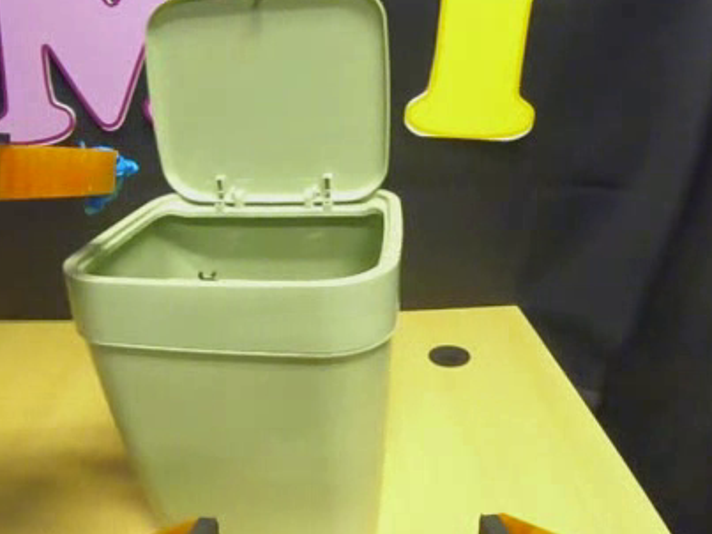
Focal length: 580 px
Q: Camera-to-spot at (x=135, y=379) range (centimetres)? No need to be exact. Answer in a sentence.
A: The distance between the lens and the spot at (x=135, y=379) is 30 centimetres.
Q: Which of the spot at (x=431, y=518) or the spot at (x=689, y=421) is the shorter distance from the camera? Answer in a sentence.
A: Depth-wise, of the spot at (x=431, y=518) and the spot at (x=689, y=421), the nearer is the spot at (x=431, y=518).
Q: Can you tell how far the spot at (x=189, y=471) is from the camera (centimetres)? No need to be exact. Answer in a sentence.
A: The spot at (x=189, y=471) is at a depth of 33 centimetres.
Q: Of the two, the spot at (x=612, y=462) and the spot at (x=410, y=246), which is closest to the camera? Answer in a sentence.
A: Of the spot at (x=612, y=462) and the spot at (x=410, y=246), nearest the camera position is the spot at (x=612, y=462).
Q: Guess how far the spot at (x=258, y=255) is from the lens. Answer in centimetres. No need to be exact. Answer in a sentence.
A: The spot at (x=258, y=255) sits 49 centimetres from the camera.
